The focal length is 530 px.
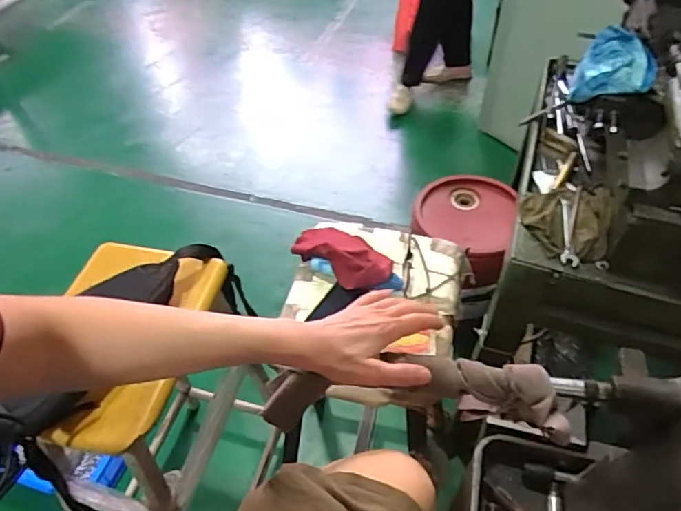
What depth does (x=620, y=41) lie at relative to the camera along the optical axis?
0.865 m

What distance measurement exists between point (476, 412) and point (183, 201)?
1765 millimetres

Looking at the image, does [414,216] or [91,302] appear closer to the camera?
[91,302]

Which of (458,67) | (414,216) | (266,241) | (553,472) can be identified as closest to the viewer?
(553,472)

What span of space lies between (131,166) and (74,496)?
171.3 centimetres

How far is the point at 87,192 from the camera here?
6.863 feet

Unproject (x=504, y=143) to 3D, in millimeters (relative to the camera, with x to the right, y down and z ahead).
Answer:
(717, -489, 2325)

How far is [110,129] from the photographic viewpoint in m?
2.395

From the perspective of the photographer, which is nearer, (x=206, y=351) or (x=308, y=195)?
(x=206, y=351)

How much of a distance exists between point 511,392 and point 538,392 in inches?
0.88

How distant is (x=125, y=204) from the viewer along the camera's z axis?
205.9 centimetres

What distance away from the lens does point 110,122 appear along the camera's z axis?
7.917 feet

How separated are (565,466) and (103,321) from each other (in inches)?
20.96

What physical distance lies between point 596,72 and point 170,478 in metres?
0.924

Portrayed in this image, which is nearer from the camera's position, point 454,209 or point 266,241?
point 454,209

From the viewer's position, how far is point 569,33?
1902 mm

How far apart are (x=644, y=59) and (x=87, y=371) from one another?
90.7cm

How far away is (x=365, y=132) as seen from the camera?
2453 mm

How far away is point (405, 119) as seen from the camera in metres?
2.451

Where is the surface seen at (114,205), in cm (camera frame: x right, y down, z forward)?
(-86.9, -19.2, 204.8)

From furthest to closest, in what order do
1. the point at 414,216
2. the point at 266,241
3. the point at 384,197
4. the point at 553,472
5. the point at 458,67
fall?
1. the point at 458,67
2. the point at 384,197
3. the point at 266,241
4. the point at 414,216
5. the point at 553,472

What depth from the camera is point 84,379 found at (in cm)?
39.0

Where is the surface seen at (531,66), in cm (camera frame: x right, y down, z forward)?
(77.2, -76.3, 214.4)
